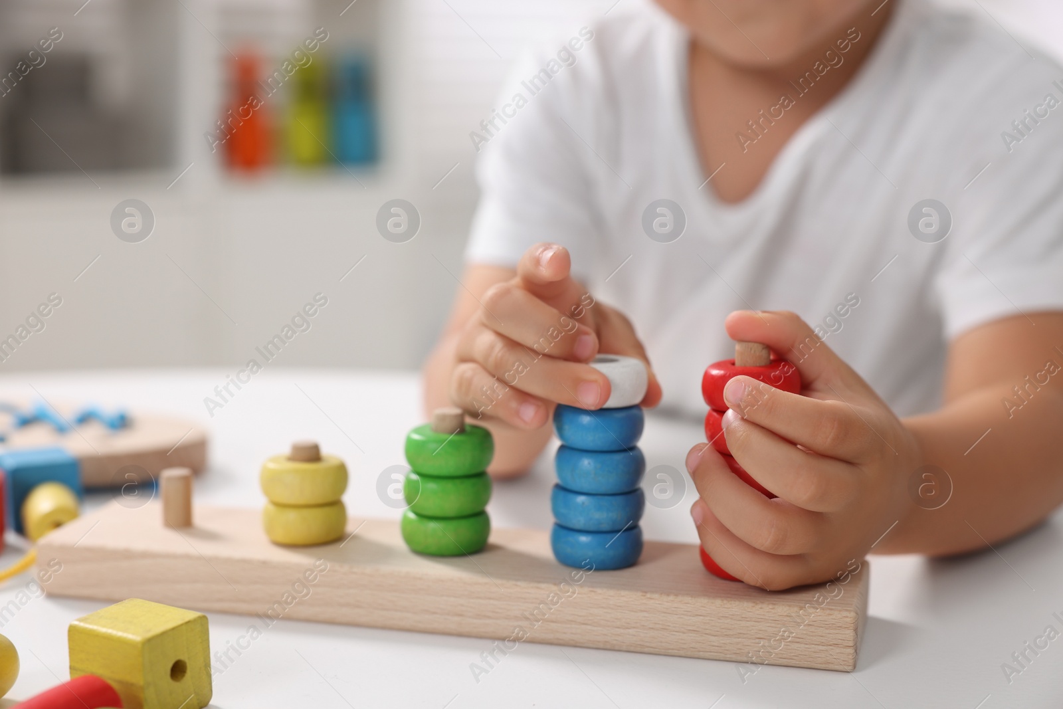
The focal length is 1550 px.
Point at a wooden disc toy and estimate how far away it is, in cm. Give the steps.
Pixel: (448, 486)
Edges: (444, 555), (451, 407)
Size in the image = √((451 - 444)² + (555 - 407)²) = 148 px
True size ≈ 4.9 cm
Depth = focal length × true size / size in the image = 1550 × 4.9 / 148 = 51.3 cm
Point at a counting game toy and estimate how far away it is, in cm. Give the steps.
Pixel: (460, 556)
Edges: (45, 537), (861, 581)
Size in the image = √((861 - 45)² + (581 - 537)²) = 817 px
True size ≈ 26.5 cm
Depth = focal length × true size / size in the image = 1550 × 26.5 / 817 = 50.3 cm
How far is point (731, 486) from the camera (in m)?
0.484
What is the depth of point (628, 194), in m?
0.746
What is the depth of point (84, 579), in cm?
51.4
